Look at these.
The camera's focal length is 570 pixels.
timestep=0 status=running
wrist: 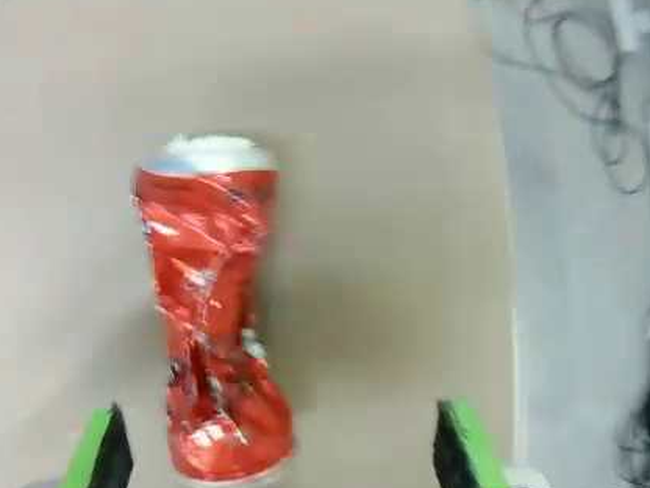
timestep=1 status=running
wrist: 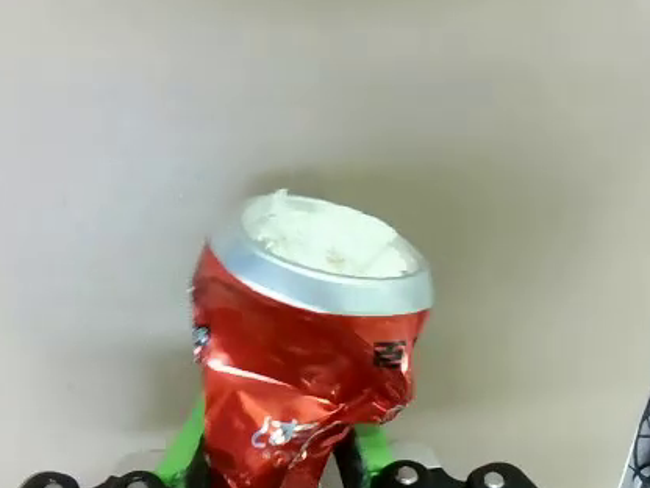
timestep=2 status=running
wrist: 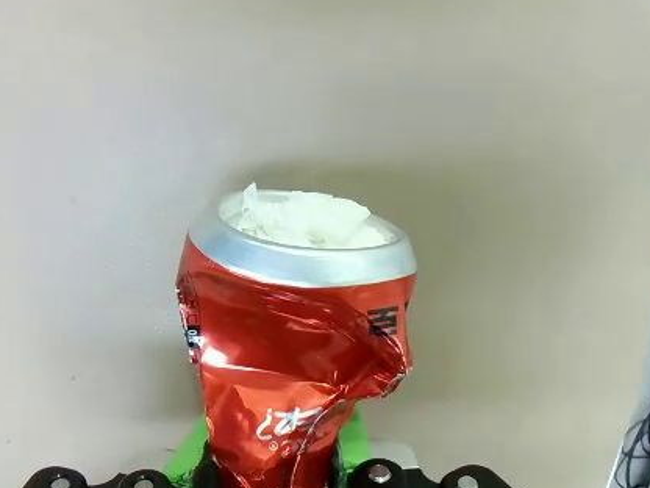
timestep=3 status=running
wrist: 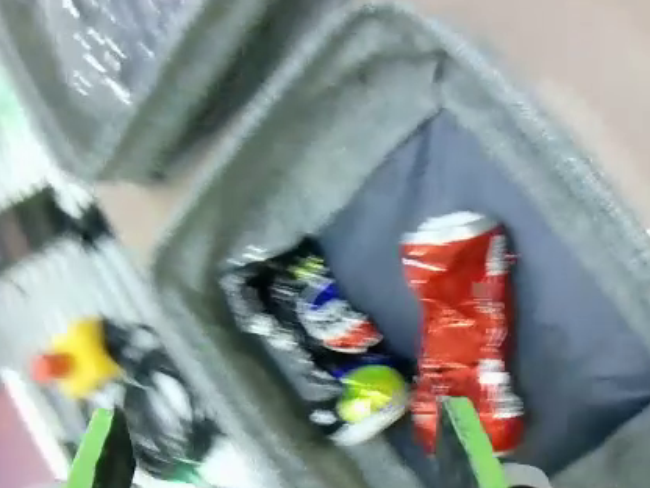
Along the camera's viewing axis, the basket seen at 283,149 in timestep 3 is 334 mm out.
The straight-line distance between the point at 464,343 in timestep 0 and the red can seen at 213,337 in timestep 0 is 120 mm.
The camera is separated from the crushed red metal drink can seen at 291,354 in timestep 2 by 112 mm.
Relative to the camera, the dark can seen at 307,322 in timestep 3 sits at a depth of 302 mm.
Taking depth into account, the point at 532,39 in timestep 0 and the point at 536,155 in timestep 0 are 268 mm apart.
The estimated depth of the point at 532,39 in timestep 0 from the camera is 1187 mm.
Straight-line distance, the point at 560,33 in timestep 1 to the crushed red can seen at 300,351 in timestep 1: 117 mm.
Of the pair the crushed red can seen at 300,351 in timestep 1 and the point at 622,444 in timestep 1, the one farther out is the point at 622,444 in timestep 1.
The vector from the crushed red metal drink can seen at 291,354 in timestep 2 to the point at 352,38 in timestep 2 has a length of 87 mm.
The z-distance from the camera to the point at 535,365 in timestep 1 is 172 mm.
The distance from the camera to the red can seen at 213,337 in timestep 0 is 191 mm.
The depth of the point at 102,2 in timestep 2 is 137 mm.
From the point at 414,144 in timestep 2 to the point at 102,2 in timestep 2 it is 96 mm.
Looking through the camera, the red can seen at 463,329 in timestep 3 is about 279 mm away.
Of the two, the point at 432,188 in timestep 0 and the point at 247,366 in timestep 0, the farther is the point at 432,188 in timestep 0.
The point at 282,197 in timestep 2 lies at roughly 126 mm from the camera.
